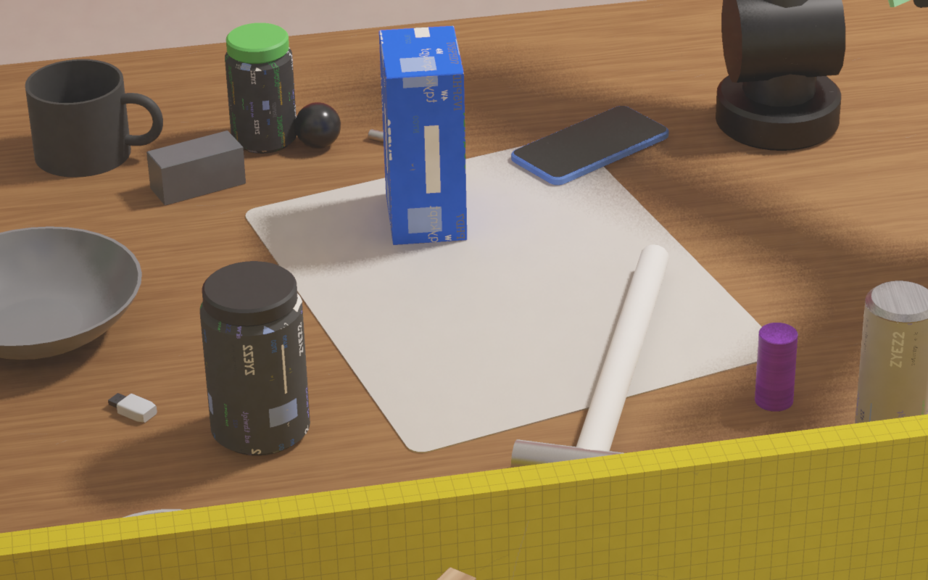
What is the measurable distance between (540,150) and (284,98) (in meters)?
0.24

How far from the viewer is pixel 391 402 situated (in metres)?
1.86

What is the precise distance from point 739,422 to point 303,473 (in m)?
0.34

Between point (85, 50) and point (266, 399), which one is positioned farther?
point (85, 50)

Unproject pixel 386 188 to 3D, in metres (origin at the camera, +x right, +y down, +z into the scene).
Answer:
(-0.069, -0.091, 2.120)

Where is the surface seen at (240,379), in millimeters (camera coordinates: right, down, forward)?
(-166, 66, 1767)

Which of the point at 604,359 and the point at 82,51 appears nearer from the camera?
the point at 604,359

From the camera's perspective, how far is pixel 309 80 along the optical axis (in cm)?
232.6

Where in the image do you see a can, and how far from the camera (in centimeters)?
(894,353), 173.0 centimeters

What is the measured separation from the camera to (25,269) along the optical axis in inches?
79.19

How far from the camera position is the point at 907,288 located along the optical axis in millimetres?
1744

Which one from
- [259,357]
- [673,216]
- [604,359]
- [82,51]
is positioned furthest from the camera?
[82,51]

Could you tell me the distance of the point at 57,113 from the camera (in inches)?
84.24

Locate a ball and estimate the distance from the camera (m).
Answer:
[317,125], 2.183 m

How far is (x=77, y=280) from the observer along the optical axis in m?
2.00

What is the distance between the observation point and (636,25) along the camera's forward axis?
94.97 inches

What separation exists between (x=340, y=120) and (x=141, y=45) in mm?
1991

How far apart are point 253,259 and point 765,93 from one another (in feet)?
1.65

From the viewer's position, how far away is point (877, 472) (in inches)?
55.36
